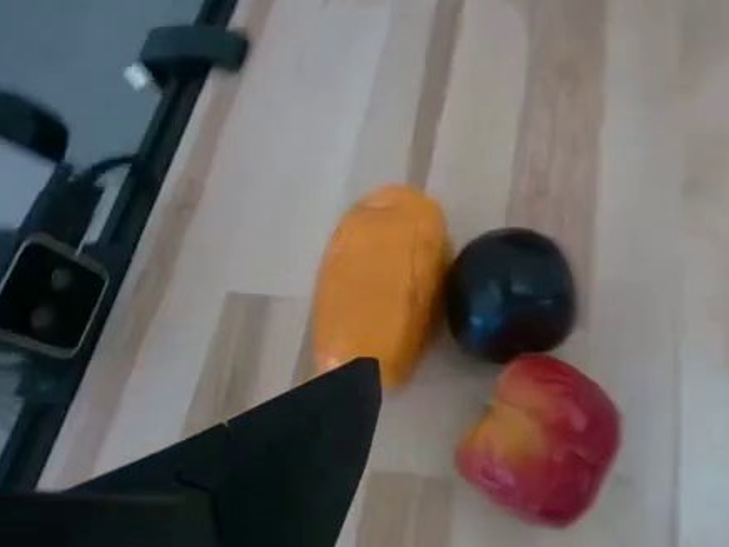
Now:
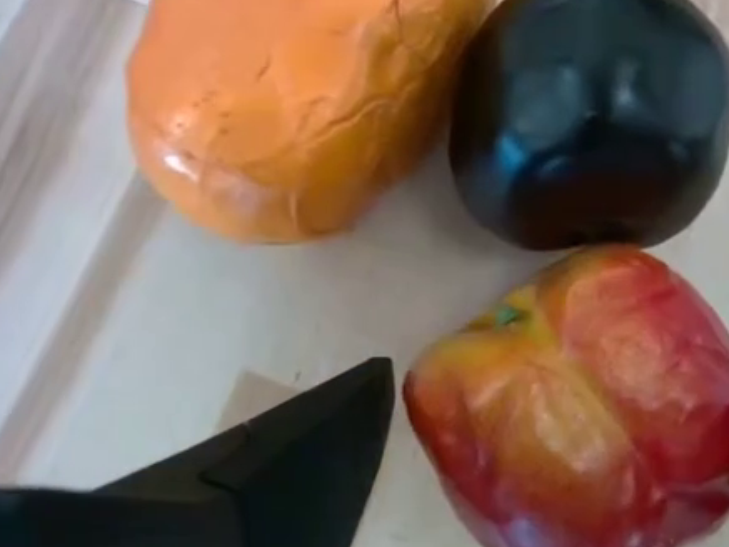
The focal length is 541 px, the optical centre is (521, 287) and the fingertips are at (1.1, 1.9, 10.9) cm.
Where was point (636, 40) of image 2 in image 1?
[516, 262]
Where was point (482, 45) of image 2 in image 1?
[452, 279]
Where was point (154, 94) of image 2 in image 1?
[325, 337]
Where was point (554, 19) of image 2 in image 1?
[479, 261]
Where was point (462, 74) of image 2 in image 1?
[447, 294]
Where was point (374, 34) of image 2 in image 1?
[407, 288]
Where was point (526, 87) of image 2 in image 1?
[476, 292]
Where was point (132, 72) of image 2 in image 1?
[310, 333]
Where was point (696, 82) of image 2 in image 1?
[548, 271]
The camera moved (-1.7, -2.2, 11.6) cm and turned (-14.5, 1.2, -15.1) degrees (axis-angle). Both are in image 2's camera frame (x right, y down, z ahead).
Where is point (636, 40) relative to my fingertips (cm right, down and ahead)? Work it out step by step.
Match in image 1: (516, 262)
Lens distortion: small
Corrected for the turn = (516, 262) rotated by (14.5, -1.2, 15.1) degrees = (530, 120)
Shift in x = 530 − 636 = -106 px
Pixels from centre = 530 − 521 = 9 px
Depth = (focal length × move right − pixels from centre × move ahead) ÷ shift = (541 × (-1.7) − 9 × 11.6) ÷ (-106) = (-919.7 − 104.4) ÷ (-106) = -1024.1 ÷ (-106) = 9.7 cm
Right of the camera = (x − centre x) × depth ÷ focal length = (636 − 521) × 9.7 ÷ 541 = 2.1 cm
Down from the camera = (y − centre y) × depth ÷ focal length = (40 − 287) × 9.7 ÷ 541 = -4.4 cm
Offset = (right, down, depth) − fingertips = (2.1, -4.4, 9.7) − (1.1, 1.9, 10.9) = (1.0, -6.3, -1.2) cm
Would the fingertips close on that exact spot? no
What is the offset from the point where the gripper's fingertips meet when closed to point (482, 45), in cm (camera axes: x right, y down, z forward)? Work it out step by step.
Match in image 1: (452, 279)
Lens distortion: small
Corrected for the turn = (452, 279) rotated by (14.5, -1.2, 15.1) degrees = (461, 119)
Shift in y = 119 − 45 = 74 px
Pixels from centre = 119 − 287 = -168 px
Depth = (focal length × move down − pixels from centre × move ahead) ÷ shift = (541 × (-2.2) − (-168) × 11.6) ÷ 74 = (-1190.2 − (-1948.8)) ÷ 74 = 758.6 ÷ 74 = 10.3 cm
Right of the camera = (x − centre x) × depth ÷ focal length = (482 − 521) × 10.3 ÷ 541 = -0.7 cm
Down from the camera = (y − centre y) × depth ÷ focal length = (45 − 287) × 10.3 ÷ 541 = -4.6 cm
Offset = (right, down, depth) − fingertips = (-0.7, -4.6, 10.3) − (1.1, 1.9, 10.9) = (-1.8, -6.5, -0.6) cm
Would the fingertips close on that exact spot? no
